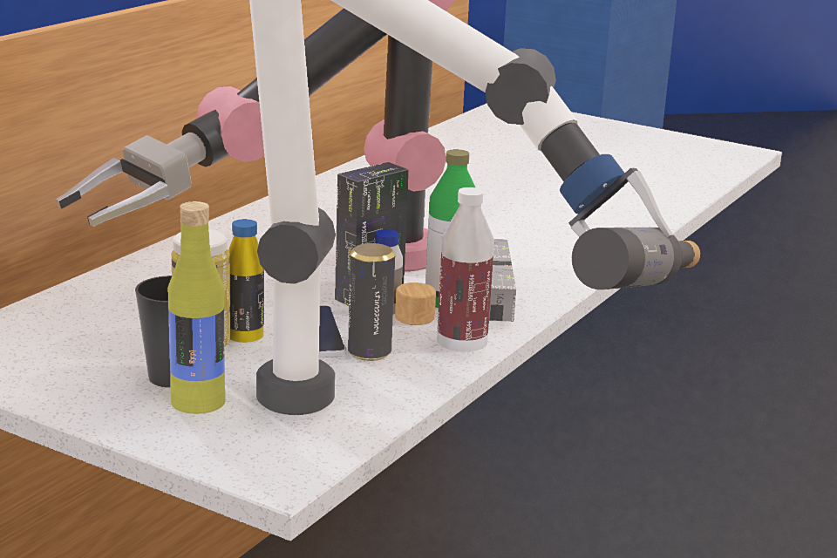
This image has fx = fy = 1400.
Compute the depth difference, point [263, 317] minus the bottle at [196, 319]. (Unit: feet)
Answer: 0.8 feet, approximately.
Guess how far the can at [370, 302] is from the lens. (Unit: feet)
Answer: About 5.4 feet.
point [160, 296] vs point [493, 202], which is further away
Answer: Point [493, 202] is further.
